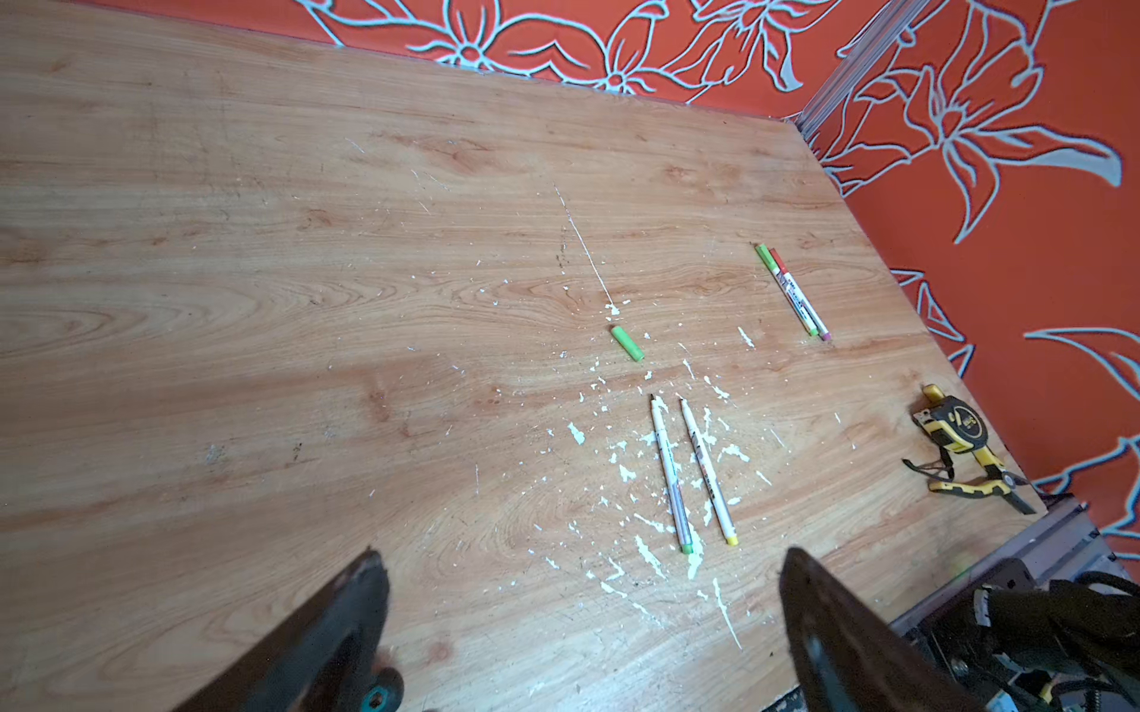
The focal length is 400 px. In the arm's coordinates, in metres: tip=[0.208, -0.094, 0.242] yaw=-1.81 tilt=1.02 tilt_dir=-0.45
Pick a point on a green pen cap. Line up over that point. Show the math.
Green pen cap: pixel (631, 347)
Going straight down, the gripper lands at: (471, 583)
Error right in the image ≈ 0.137 m
Error up in the image ≈ 0.200 m
Image right, in the arm's axes = (cos(yaw), sin(yaw)) = (cos(-1.81), sin(-1.81)) = (-0.237, -0.972)
Image up, in the arm's axes = (-sin(yaw), cos(yaw)) = (0.972, -0.237)
Move = error right · image right + error up · image up = 0.137 · (-0.237, -0.972) + 0.200 · (0.972, -0.237) = (0.162, -0.181) m
New position = tip + move = (0.208, -0.094) + (0.162, -0.181) = (0.370, -0.275) m
Distance to move = √(0.162² + (-0.181)²) = 0.243 m
Lined up before the move (within 0.02 m)? 0.243 ≥ 0.02, so no
